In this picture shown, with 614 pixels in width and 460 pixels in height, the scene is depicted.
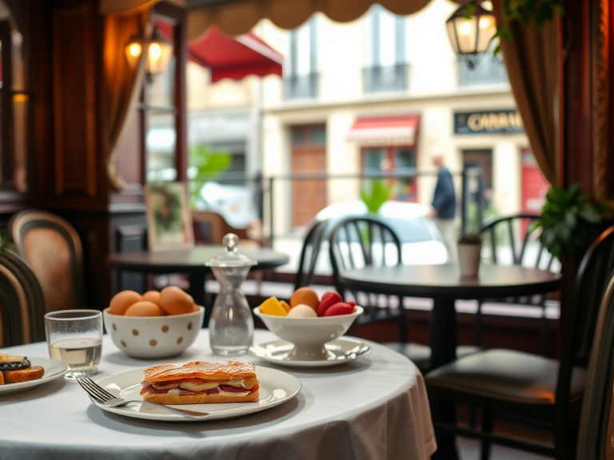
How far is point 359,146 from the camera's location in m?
17.7

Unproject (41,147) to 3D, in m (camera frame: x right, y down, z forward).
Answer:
(-1.67, -0.52, 4.43)

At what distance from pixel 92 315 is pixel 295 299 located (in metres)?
0.39

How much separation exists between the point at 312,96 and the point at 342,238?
1041 cm

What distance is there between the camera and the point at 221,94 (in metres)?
20.3

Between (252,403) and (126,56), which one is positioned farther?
(126,56)

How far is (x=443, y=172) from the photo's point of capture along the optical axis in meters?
6.27

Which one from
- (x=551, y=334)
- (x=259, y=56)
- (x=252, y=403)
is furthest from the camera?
(x=259, y=56)

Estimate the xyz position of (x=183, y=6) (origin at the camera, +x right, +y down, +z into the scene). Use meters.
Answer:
(-0.86, -1.56, 4.95)

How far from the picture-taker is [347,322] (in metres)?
1.35

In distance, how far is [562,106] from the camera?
313cm

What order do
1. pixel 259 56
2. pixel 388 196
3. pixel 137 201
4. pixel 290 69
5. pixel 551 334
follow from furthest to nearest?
pixel 290 69, pixel 388 196, pixel 259 56, pixel 137 201, pixel 551 334

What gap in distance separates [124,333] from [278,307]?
0.30 meters

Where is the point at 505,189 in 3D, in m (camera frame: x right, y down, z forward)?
(4.39, -0.89, 16.04)

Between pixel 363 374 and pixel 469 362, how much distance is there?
1.37m

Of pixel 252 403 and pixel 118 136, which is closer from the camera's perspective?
pixel 252 403

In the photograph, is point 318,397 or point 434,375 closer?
point 318,397

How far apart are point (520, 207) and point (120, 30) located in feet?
43.8

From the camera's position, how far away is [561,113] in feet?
10.3

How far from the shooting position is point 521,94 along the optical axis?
3.60m

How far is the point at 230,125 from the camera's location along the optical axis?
19.8 metres

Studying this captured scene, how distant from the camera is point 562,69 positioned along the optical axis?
310cm

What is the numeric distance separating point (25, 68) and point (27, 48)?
125mm
